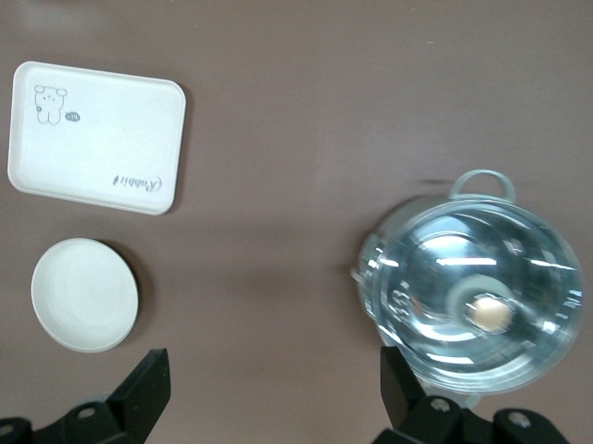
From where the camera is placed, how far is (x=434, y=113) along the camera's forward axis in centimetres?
52.8

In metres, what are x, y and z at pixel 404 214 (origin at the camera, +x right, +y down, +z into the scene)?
(0.152, -0.013, 0.517)

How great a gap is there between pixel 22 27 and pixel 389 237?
2.231 feet

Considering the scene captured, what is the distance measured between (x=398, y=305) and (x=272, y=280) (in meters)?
0.20

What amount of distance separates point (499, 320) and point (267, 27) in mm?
512

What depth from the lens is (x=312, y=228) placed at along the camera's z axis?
56.9cm

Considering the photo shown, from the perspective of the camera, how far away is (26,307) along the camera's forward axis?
646mm

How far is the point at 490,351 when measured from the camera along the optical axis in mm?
479

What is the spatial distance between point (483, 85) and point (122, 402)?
57.8 centimetres

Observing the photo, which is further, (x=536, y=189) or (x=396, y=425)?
(x=536, y=189)

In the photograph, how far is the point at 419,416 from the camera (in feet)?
0.33

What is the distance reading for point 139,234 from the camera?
0.60 metres

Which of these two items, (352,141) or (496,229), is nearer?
(496,229)

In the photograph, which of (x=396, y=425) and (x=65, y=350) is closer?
(x=396, y=425)

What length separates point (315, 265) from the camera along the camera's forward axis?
57.5 cm

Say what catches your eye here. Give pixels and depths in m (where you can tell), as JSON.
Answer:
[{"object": "glass lid", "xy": [473, 304]}, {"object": "cream tray", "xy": [93, 139], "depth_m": 0.590}, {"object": "round plate", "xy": [84, 294], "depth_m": 0.625}]

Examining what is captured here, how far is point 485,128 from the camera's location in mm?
522

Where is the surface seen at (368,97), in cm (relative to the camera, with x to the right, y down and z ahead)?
(10.4, -18.9, 53.7)
